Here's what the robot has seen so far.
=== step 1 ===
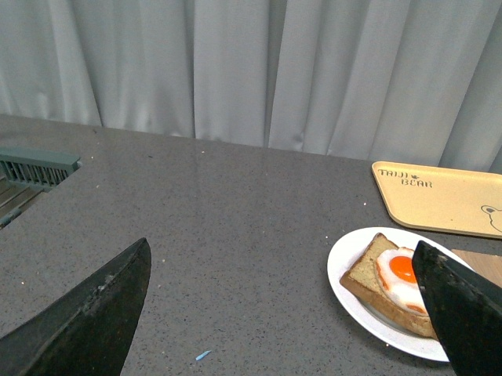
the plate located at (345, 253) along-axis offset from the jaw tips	10 inches
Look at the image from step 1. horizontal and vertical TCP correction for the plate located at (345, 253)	right by 5 inches, then down by 9 inches
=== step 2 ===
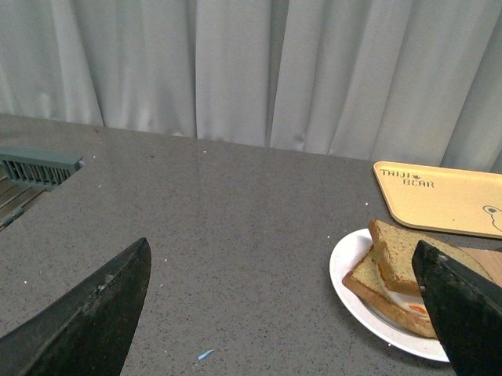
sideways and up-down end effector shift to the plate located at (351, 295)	right by 4 inches, then down by 9 inches
